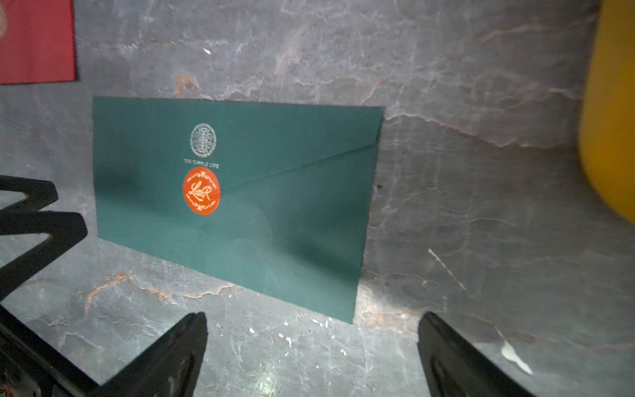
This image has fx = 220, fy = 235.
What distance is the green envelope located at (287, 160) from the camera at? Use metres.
approximately 0.130 m

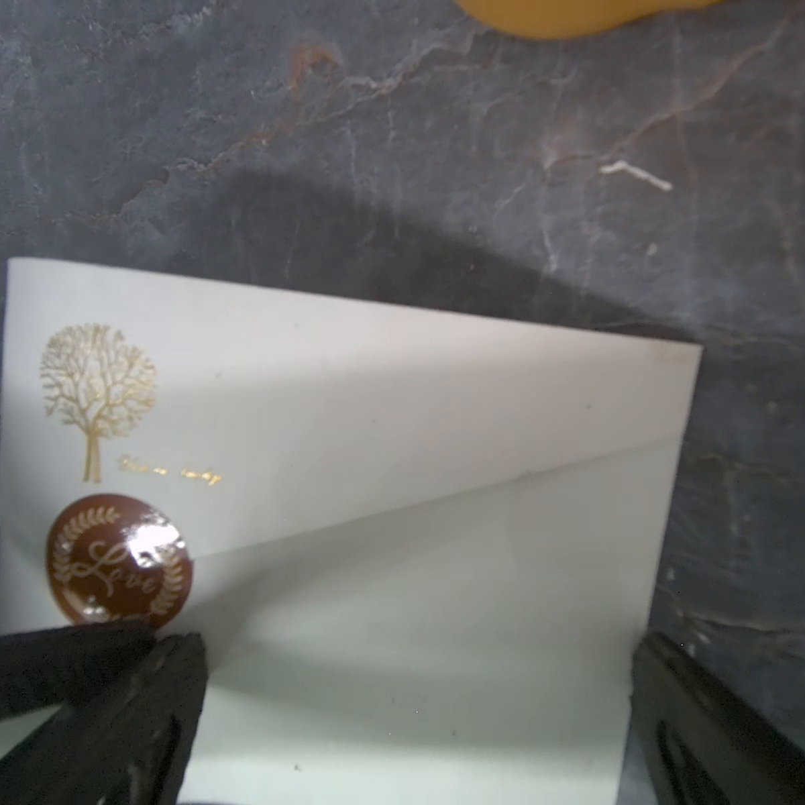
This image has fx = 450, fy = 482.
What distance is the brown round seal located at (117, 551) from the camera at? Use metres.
approximately 0.093 m

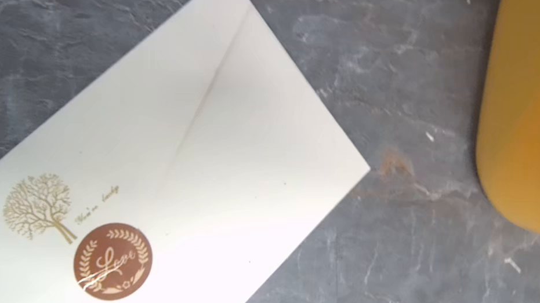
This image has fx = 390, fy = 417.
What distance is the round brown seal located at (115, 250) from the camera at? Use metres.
approximately 0.161 m

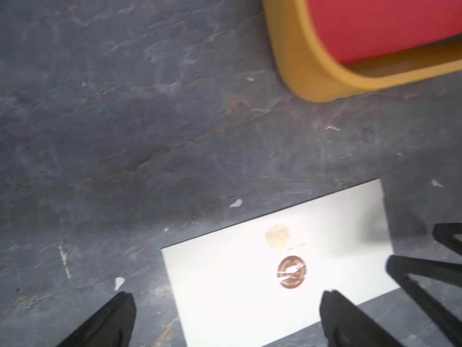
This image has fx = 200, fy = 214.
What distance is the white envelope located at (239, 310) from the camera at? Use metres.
approximately 0.189 m

